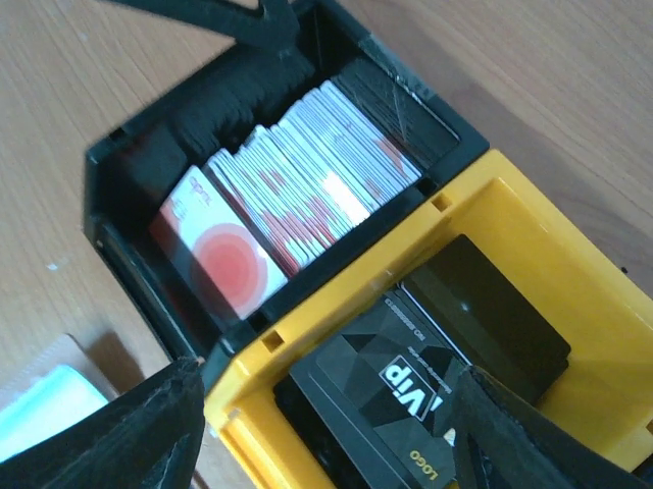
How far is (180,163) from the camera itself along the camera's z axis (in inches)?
8.82

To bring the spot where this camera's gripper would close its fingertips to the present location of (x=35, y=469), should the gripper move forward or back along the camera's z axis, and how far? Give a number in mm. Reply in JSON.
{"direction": "back", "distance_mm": 46}

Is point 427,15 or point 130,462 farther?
point 427,15

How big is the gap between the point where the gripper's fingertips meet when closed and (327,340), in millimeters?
105

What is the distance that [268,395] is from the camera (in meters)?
0.210

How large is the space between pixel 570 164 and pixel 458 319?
129 millimetres

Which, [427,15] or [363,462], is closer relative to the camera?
[363,462]

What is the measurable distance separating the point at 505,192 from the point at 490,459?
0.119 metres

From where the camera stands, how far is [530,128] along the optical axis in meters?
0.254

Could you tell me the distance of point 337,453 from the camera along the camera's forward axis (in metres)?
0.201

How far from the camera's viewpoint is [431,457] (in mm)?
184

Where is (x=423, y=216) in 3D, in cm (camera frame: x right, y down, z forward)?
(4.0, -1.1, 16.3)

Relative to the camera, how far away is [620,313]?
0.506 ft

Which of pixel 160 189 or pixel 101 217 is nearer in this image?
pixel 101 217

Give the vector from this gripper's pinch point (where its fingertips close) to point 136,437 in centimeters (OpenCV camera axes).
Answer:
(-3.2, -0.1, -3.3)

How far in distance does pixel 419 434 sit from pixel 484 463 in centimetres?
11.7

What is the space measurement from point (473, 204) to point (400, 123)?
5.8 cm

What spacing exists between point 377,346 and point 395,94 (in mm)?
123

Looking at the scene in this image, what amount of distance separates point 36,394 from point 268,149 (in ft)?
0.603

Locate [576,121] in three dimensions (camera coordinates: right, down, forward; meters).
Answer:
(0.161, -0.078, 0.253)

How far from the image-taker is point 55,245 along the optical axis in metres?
0.256

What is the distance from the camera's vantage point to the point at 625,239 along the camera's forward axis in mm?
234

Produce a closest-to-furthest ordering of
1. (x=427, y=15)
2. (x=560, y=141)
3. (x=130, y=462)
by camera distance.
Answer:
(x=130, y=462)
(x=560, y=141)
(x=427, y=15)

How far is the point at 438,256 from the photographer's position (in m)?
0.217

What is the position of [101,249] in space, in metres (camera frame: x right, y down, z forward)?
(-0.121, 0.003, 0.213)

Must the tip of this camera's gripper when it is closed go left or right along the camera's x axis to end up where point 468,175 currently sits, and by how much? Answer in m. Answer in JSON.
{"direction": "right", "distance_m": 0.058}

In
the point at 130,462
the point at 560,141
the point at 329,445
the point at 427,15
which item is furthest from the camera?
the point at 427,15
